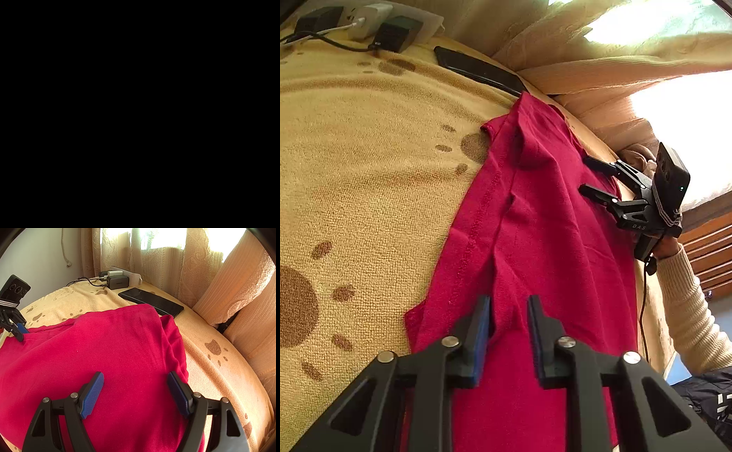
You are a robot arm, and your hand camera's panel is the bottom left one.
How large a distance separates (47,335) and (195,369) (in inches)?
10.78

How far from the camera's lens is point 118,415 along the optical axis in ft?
0.276

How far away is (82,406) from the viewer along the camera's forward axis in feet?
0.201

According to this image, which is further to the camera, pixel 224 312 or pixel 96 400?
pixel 224 312

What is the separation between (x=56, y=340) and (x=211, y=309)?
0.291 meters

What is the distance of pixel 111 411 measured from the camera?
0.283 feet

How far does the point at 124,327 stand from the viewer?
0.168m

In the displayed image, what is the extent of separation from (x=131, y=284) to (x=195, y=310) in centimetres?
22.0

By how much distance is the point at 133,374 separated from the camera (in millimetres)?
120

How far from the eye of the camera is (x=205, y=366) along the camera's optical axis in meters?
0.140

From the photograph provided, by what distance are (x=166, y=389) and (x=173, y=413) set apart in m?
0.029

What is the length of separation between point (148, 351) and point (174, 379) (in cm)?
5.6

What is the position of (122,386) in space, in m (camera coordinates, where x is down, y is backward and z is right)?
(0.051, -0.108, -0.017)

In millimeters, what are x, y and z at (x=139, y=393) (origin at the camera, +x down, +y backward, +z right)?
(56, -104, 2)

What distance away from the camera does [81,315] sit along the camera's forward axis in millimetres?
196

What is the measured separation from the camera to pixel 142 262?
0.330 m

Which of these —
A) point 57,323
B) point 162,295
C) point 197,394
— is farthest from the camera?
point 162,295

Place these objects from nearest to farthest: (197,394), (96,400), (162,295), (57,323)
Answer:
(197,394)
(96,400)
(57,323)
(162,295)

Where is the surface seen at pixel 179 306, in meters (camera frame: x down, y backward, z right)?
(-0.083, -0.247, 0.103)

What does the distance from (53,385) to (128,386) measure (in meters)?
0.094

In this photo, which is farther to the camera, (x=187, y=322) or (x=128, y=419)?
(x=187, y=322)

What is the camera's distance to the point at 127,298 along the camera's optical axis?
26.5 cm

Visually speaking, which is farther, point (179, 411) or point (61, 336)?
point (61, 336)
